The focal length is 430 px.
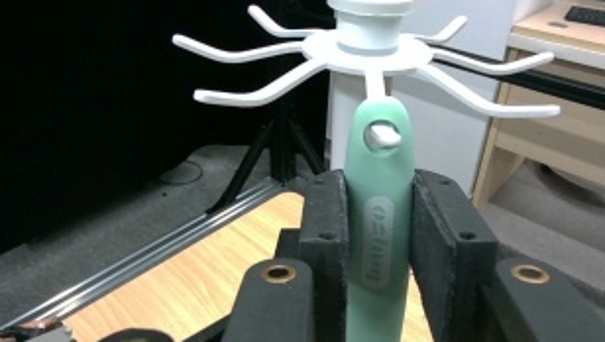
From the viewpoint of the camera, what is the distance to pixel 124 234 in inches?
60.80

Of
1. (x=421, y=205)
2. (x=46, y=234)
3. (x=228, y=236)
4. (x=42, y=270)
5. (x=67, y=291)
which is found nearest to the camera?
(x=421, y=205)

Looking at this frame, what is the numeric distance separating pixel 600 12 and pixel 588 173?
50.8 cm

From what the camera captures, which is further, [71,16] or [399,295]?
[71,16]

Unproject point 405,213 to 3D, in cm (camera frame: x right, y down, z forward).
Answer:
(2.6, 1.1, 10.5)

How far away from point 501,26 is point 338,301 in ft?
4.39

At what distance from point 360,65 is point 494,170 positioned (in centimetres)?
161.3

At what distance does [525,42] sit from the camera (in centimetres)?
118.0

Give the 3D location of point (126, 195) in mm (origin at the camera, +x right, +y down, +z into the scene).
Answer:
(-679, 97, 1726)

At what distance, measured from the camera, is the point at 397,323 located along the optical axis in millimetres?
127

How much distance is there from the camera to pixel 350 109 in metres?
0.13

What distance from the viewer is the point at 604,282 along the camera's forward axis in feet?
4.28

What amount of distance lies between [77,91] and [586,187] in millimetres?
1863

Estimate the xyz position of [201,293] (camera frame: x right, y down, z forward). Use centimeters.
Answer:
(-13.3, 16.4, 58.1)

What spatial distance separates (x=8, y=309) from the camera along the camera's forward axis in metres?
1.29

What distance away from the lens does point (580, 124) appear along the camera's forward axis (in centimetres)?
121.0

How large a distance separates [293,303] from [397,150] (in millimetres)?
47

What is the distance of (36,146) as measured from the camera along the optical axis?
1.29 metres

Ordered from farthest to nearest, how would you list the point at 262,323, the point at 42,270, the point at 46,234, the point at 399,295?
the point at 46,234 → the point at 42,270 → the point at 399,295 → the point at 262,323

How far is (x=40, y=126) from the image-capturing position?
4.185 ft

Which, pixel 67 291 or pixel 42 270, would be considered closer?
pixel 67 291

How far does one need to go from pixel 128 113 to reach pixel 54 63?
0.28 metres

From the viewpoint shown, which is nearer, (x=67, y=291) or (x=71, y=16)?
(x=71, y=16)
